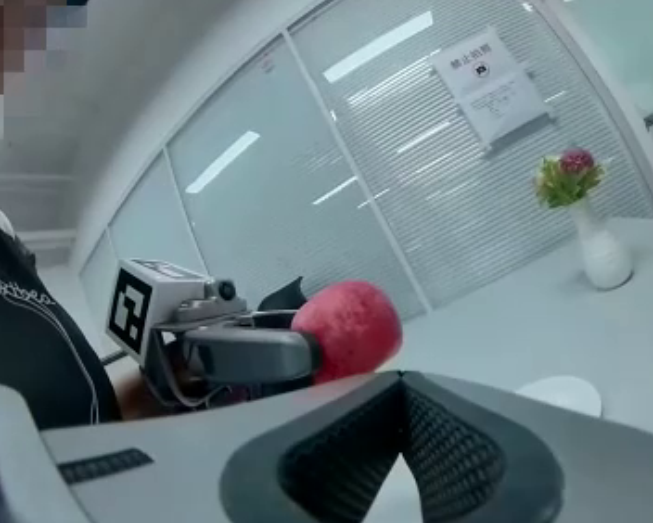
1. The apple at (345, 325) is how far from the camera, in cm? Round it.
18 centimetres
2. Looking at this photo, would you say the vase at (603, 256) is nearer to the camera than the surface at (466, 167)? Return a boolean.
true
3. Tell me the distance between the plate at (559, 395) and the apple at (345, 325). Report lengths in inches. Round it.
13 inches
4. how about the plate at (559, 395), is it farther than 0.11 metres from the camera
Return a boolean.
true
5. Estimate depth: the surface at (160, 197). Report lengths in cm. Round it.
192 centimetres
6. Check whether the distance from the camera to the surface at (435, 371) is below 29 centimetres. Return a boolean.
false
